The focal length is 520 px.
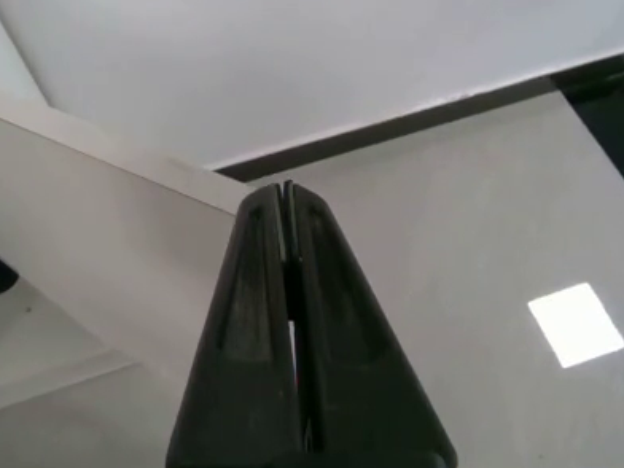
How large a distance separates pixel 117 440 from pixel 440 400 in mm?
565

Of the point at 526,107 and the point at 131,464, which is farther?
the point at 526,107

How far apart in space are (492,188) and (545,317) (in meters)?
0.268

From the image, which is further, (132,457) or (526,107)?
(526,107)

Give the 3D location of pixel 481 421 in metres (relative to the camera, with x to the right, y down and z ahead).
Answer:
(0.286, 0.322, 0.940)

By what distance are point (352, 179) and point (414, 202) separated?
13.2 cm

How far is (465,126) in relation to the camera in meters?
1.142

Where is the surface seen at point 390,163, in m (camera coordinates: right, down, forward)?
(0.155, -0.147, 1.095)

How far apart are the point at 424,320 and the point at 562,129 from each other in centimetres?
52.5

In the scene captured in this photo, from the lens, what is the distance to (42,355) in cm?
78.3

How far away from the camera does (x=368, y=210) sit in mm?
1056

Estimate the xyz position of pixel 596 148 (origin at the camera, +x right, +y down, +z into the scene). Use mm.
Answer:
(581, -178, 1155)

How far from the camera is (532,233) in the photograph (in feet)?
3.526

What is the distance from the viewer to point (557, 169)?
1.131 m

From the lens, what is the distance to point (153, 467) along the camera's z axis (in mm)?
848

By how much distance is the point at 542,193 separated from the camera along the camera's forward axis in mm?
1106

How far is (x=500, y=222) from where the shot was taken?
1.078m

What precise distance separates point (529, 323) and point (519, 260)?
12.3cm

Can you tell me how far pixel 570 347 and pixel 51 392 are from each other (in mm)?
933

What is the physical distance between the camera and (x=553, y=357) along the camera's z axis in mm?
995
